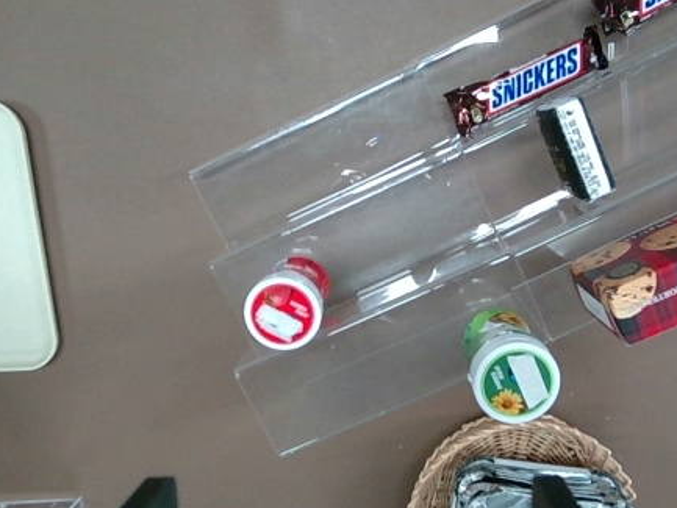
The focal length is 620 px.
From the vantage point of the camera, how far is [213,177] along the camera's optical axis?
568mm

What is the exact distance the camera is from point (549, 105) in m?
0.420

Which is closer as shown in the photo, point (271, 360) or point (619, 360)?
point (271, 360)

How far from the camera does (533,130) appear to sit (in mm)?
528

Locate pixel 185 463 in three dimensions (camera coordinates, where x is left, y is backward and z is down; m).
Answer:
(0.152, -0.638, 0.211)

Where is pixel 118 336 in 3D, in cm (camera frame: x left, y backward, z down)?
(20.8, -61.4, 7.9)

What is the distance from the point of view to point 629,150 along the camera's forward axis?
0.529 meters

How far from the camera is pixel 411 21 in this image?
52.7cm

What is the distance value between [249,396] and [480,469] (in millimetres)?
221

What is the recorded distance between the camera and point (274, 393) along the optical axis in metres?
0.483

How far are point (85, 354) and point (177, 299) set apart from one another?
0.354 feet

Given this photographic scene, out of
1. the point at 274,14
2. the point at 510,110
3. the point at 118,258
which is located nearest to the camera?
the point at 510,110

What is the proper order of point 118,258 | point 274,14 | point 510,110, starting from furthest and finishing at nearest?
point 118,258, point 274,14, point 510,110

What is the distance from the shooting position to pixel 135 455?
2.100 ft

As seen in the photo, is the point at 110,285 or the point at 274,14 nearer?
the point at 274,14

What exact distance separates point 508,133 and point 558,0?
0.115 metres

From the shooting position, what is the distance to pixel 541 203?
0.547 meters

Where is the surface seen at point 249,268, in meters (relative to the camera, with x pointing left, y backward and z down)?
(0.080, -0.572, 0.013)

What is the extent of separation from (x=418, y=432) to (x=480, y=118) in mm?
312

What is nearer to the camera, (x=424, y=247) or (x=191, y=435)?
(x=424, y=247)

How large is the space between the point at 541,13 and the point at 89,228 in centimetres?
44.3

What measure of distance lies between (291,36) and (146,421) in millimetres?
391

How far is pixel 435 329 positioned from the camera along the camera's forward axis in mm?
470
